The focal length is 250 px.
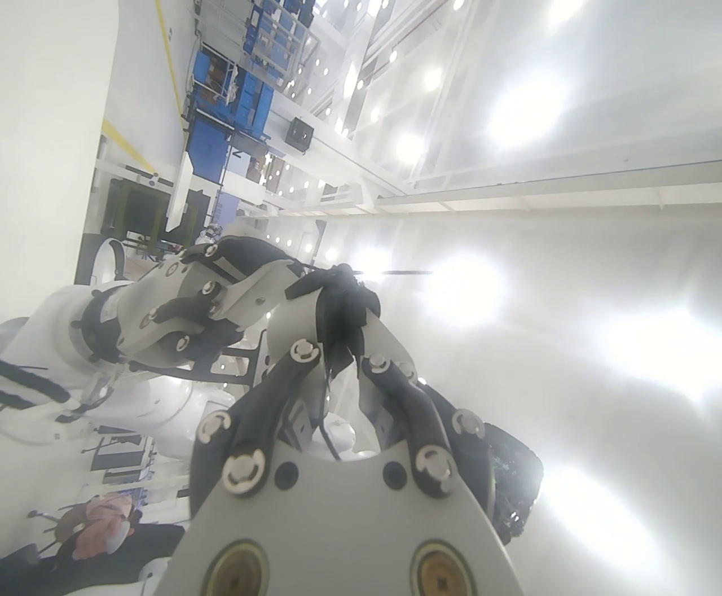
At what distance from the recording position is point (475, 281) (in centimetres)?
241.9

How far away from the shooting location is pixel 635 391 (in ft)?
5.093

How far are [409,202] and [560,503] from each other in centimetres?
299.4

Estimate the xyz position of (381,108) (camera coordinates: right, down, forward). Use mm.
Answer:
(672, -3666, 4907)

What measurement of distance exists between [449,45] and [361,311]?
16.877ft

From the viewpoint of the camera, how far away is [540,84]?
2.293 m

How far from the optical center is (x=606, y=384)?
1.666m

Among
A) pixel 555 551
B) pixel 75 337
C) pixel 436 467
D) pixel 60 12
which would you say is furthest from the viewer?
pixel 555 551

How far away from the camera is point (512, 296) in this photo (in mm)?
2257

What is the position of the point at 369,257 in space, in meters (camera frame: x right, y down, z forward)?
(0.374, -0.654, 4.258)

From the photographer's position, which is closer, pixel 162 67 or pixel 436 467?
pixel 436 467

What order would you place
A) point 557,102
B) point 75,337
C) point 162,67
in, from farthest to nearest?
point 162,67 → point 557,102 → point 75,337

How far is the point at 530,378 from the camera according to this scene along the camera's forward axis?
2022 mm

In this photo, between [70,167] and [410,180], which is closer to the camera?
[70,167]

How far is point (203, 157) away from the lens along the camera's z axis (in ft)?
14.700

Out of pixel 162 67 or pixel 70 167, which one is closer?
pixel 70 167

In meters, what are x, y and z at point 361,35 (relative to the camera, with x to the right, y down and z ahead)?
(0.286, -5.268, 5.094)

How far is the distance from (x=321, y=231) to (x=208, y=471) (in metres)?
6.083

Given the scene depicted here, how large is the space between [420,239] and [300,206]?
3691 millimetres

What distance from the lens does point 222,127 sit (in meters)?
4.303

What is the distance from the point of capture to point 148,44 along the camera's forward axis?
2.357 m

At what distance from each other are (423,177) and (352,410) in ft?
12.715

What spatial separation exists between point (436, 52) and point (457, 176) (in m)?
2.423
